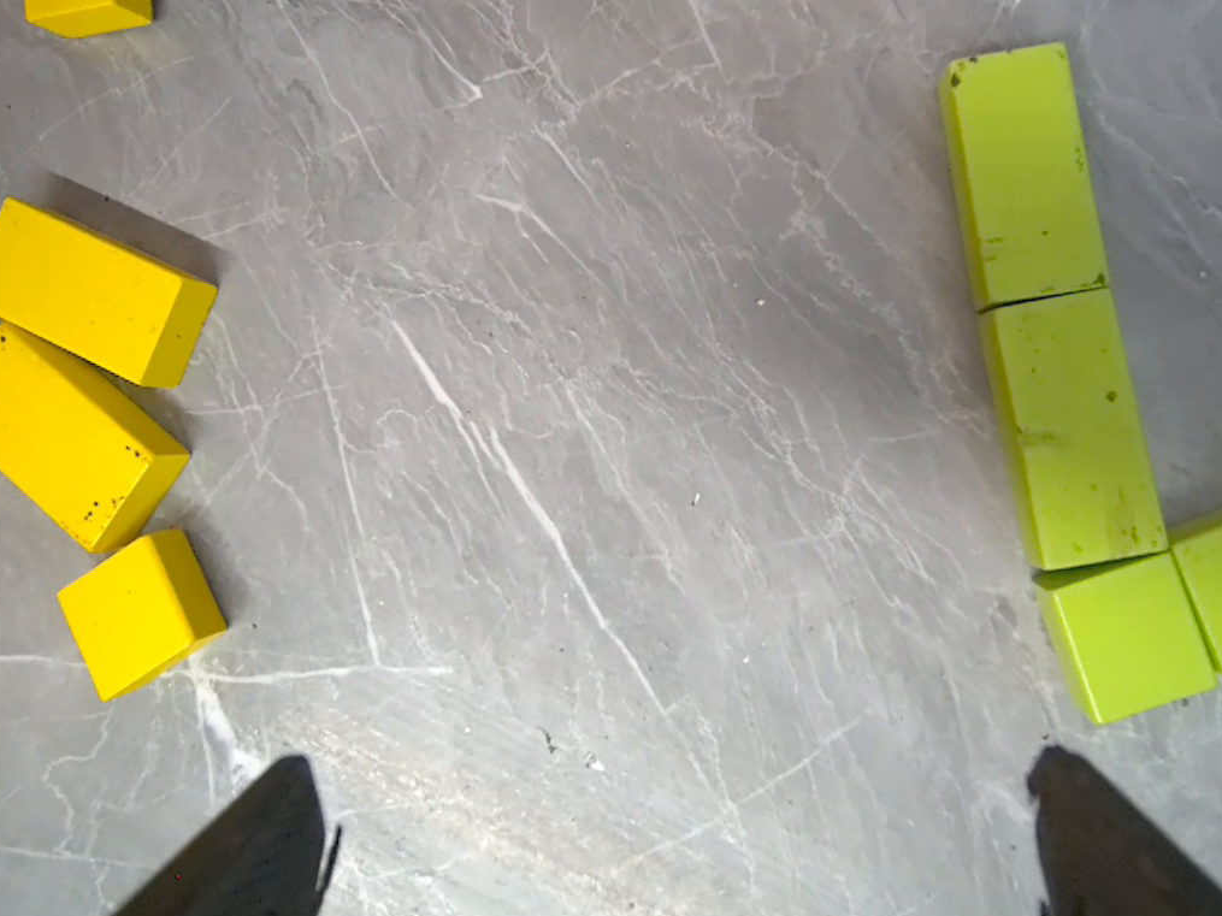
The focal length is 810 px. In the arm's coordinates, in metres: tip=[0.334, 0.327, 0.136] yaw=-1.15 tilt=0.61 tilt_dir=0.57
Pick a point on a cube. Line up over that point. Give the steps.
Cube: at (137, 610)
Going straight down, the gripper lands at: (731, 611)
Offset right in the picture ≈ -0.156 m
Offset up in the picture ≈ 0.000 m
Picture right, in the arm's axes = (cos(yaw), sin(yaw)) = (cos(-1.15), sin(-1.15)) = (0.408, -0.913)
Picture up, in the arm's axes = (-sin(yaw), cos(yaw)) = (0.913, 0.408)
Move = offset right × picture right + offset up × picture up = -0.156 × (0.408, -0.913) + 0.000 × (0.913, 0.408) = (-0.064, 0.142) m
Goal = tip + move = (0.334, 0.327) + (-0.064, 0.142) = (0.270, 0.469) m
Length of the move = √((-0.064)² + 0.142²) = 0.156 m
Lined up before moving (within 0.02 m)? 0.156 ≥ 0.02, so no
